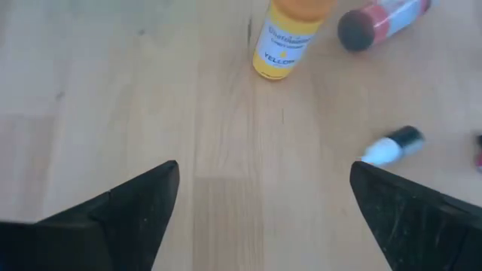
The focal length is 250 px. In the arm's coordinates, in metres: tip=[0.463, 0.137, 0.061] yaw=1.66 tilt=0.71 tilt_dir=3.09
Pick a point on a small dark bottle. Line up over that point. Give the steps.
Small dark bottle: pixel (392, 145)
Where the gripper would land: (245, 192)
Offset right in the image ≈ 0.107 m
Offset up in the image ≈ 0.034 m
Image right, in the arm's axes = (cos(yaw), sin(yaw)) = (cos(1.66), sin(1.66)) = (-0.089, 0.996)
Image up, in the arm's axes = (-sin(yaw), cos(yaw)) = (-0.996, -0.089)
Move = offset right × image right + offset up × image up = 0.107 × (-0.089, 0.996) + 0.034 × (-0.996, -0.089) = (-0.043, 0.104) m
New position = tip + move = (0.463, 0.137) + (-0.043, 0.104) = (0.420, 0.241) m
Distance to move = √((-0.043)² + 0.104²) = 0.113 m
Lined up before moving (within 0.02 m)? 0.113 ≥ 0.02, so no
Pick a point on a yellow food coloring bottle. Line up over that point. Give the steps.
Yellow food coloring bottle: pixel (290, 38)
Where the gripper would land: (245, 192)
Offset right in the image ≈ 0.021 m
Offset up in the image ≈ 0.085 m
Image right, in the arm's axes = (cos(yaw), sin(yaw)) = (cos(1.66), sin(1.66)) = (-0.089, 0.996)
Image up, in the arm's axes = (-sin(yaw), cos(yaw)) = (-0.996, -0.089)
Move = offset right × image right + offset up × image up = 0.021 × (-0.089, 0.996) + 0.085 × (-0.996, -0.089) = (-0.087, 0.013) m
New position = tip + move = (0.463, 0.137) + (-0.087, 0.013) = (0.376, 0.150) m
Distance to move = √((-0.087)² + 0.013²) = 0.088 m
Lined up before moving (within 0.02 m)? 0.088 ≥ 0.02, so no
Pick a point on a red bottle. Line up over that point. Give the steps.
Red bottle: pixel (384, 18)
Where the gripper would land: (245, 192)
Offset right in the image ≈ 0.107 m
Offset up in the image ≈ 0.132 m
Image right, in the arm's axes = (cos(yaw), sin(yaw)) = (cos(1.66), sin(1.66)) = (-0.089, 0.996)
Image up, in the arm's axes = (-sin(yaw), cos(yaw)) = (-0.996, -0.089)
Move = offset right × image right + offset up × image up = 0.107 × (-0.089, 0.996) + 0.132 × (-0.996, -0.089) = (-0.141, 0.095) m
New position = tip + move = (0.463, 0.137) + (-0.141, 0.095) = (0.322, 0.232) m
Distance to move = √((-0.141)² + 0.095²) = 0.170 m
Lined up before moving (within 0.02 m)? 0.170 ≥ 0.02, so no
